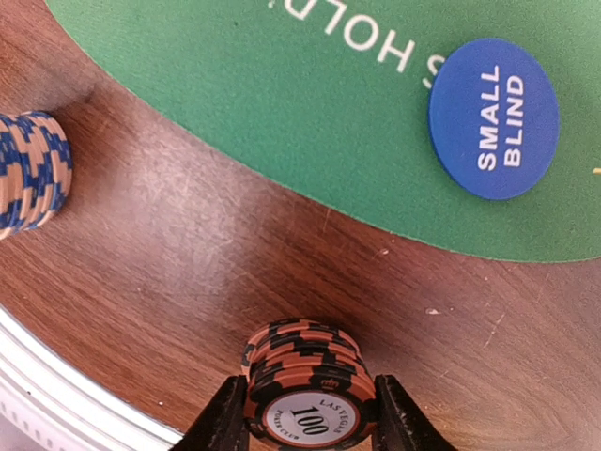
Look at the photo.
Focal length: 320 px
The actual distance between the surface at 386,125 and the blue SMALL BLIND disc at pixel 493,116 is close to 33 mm.
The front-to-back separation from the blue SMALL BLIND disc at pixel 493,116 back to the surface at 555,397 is 45 mm.
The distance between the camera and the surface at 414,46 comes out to 76 mm.
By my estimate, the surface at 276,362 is 82 mm from the camera.
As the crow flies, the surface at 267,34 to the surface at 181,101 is 30 mm.
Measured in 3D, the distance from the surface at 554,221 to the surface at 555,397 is 117 mm.
